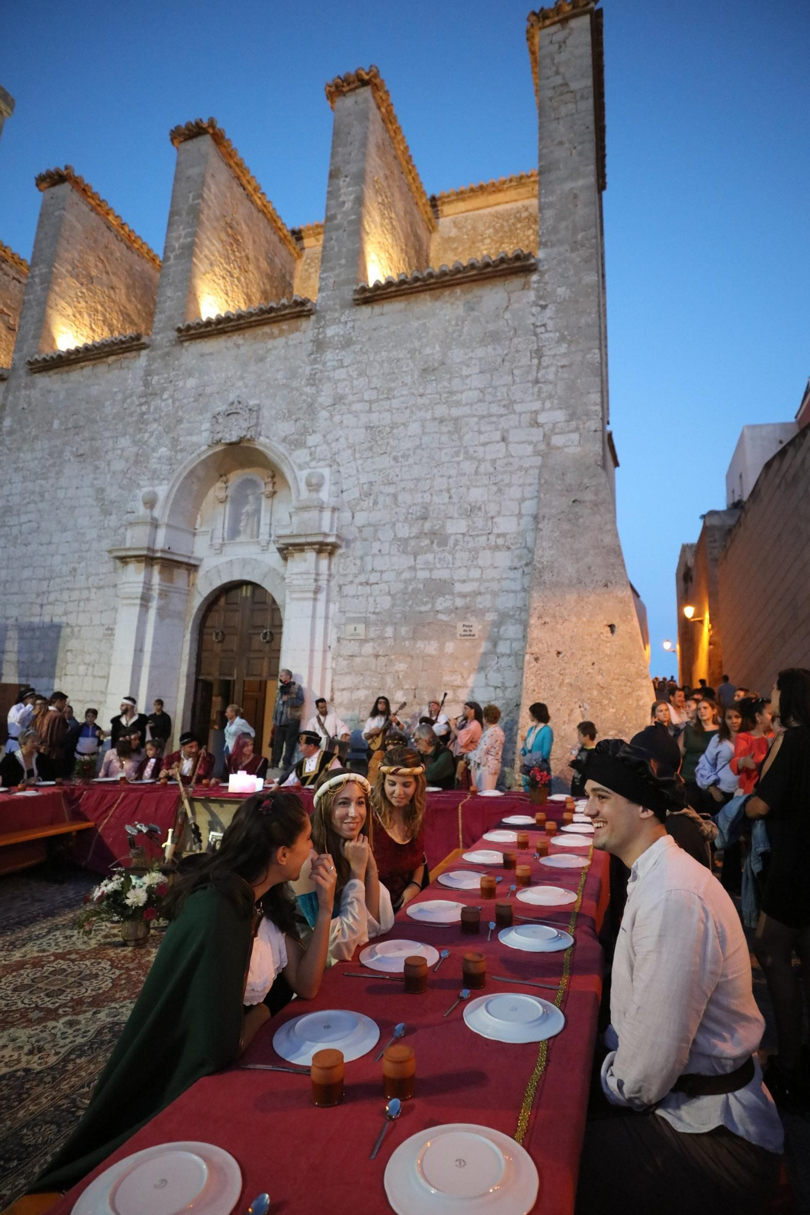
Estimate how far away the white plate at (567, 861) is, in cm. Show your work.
Edges: (539, 860), (589, 862)
Actual span across the view ≈ 26.5 cm
Span in pixels = √((589 - 539)² + (862 - 860)²) = 50 px
Focal length ≈ 600 px
Depth = focal length · actual span / span in pixels = 600 · 26.5 / 50 = 318.0 cm
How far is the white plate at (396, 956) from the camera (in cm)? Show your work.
Edges: (358, 956), (439, 956)
Actual span across the view ≈ 27.2 cm
Span in pixels = 439 - 358 = 81 px
Depth = focal length · actual span / span in pixels = 600 · 27.2 / 81 = 201.5 cm
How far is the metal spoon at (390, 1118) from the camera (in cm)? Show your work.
Edges: (400, 1099), (370, 1159)
Actual span across the view ≈ 13.4 cm
Span in pixels = √((400 - 370)² + (1159 - 1099)²) = 67 px
Depth = focal length · actual span / span in pixels = 600 · 13.4 / 67 = 120.0 cm
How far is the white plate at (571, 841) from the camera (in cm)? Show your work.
Edges: (551, 840), (592, 840)
Actual span across the view ≈ 24.7 cm
Span in pixels = 592 - 551 = 41 px
Depth = focal length · actual span / span in pixels = 600 · 24.7 / 41 = 361.5 cm
